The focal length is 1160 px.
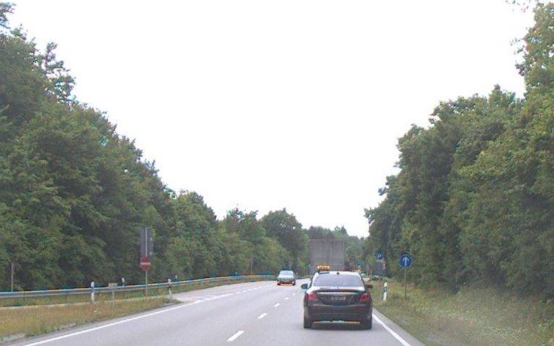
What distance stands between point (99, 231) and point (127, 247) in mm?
3223

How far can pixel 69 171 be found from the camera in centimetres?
7389

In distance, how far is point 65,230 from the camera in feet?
243

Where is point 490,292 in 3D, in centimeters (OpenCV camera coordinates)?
(876, 465, 4716)

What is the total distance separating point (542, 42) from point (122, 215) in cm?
5357

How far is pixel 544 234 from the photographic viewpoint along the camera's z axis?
3087 centimetres

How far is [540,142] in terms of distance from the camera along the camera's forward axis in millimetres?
32277

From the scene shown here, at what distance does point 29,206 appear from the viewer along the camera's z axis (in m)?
69.6

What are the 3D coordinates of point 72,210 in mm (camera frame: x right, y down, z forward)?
(-12510, 2255, 72230)

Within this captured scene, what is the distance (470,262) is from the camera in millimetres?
50402

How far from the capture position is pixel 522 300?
39430 mm

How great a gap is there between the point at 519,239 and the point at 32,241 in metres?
41.1

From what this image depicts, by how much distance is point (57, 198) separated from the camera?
75.6 metres

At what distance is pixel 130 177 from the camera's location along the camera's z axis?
79362mm

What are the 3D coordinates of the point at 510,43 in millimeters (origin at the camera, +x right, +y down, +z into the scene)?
(5618, -2967, 28015)
